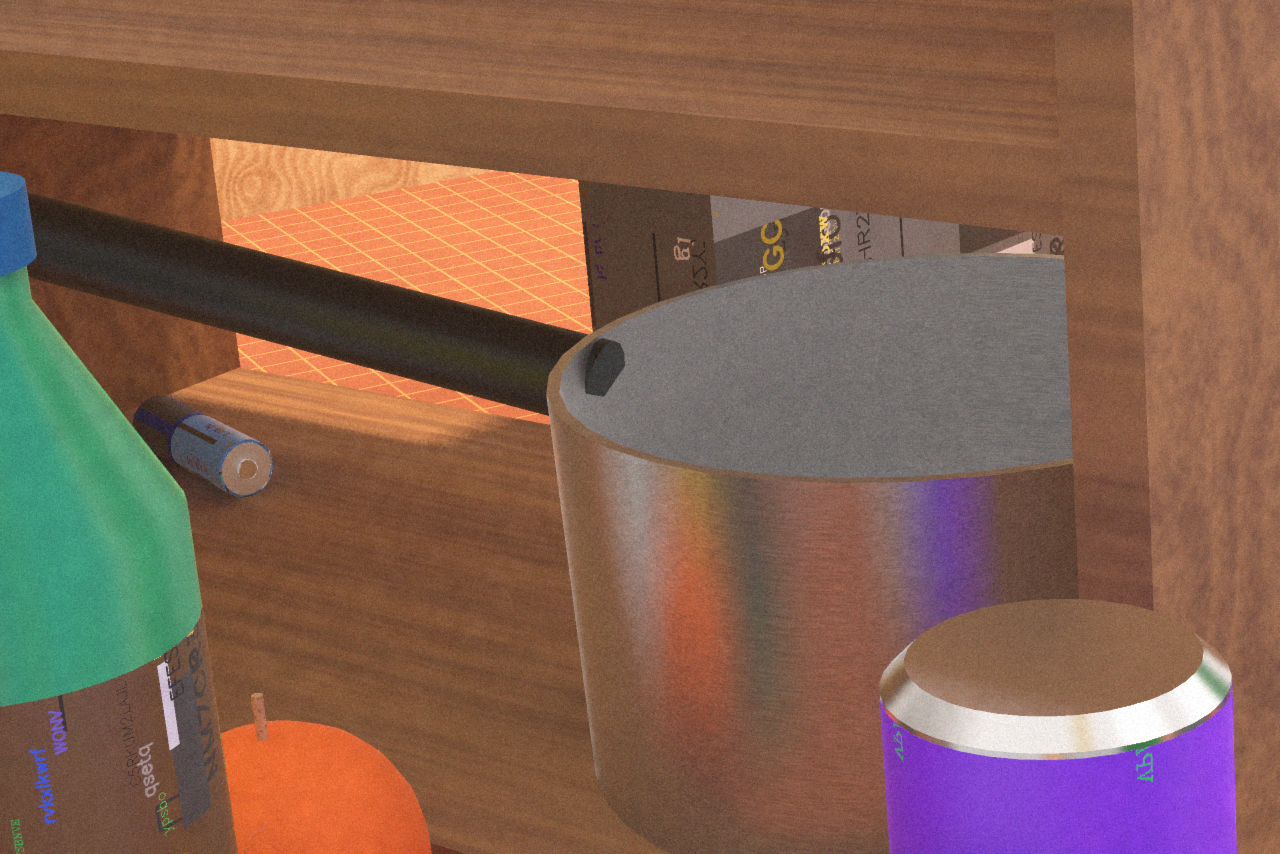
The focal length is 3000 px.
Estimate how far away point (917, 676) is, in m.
0.451
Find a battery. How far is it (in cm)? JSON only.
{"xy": [204, 446], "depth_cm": 92.3}
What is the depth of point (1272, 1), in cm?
53.3
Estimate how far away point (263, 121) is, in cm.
64.5
